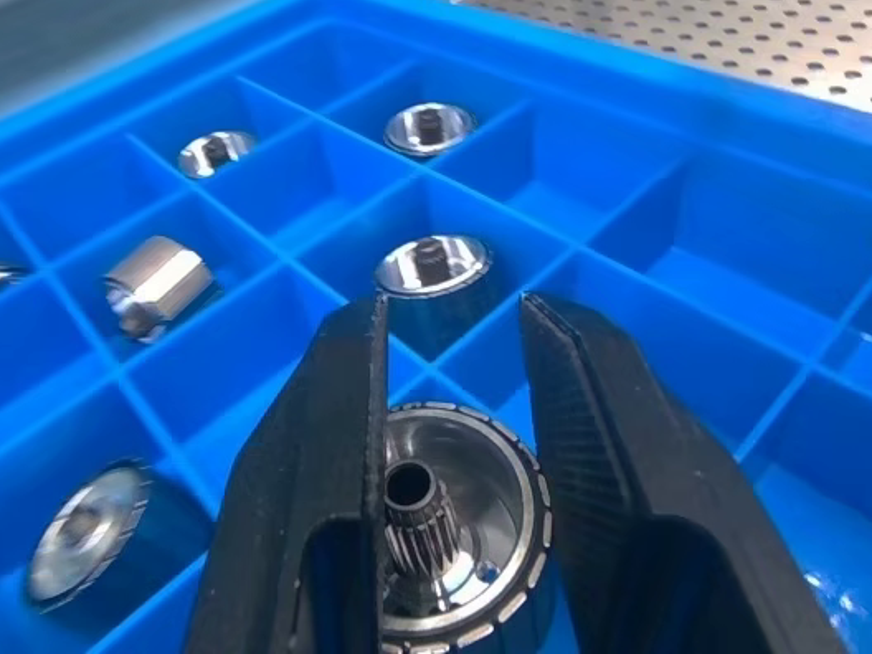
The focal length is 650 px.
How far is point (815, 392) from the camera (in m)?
0.13
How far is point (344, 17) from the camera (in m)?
0.27
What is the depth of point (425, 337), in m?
0.18
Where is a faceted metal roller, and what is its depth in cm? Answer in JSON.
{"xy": [164, 274], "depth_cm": 18.6}
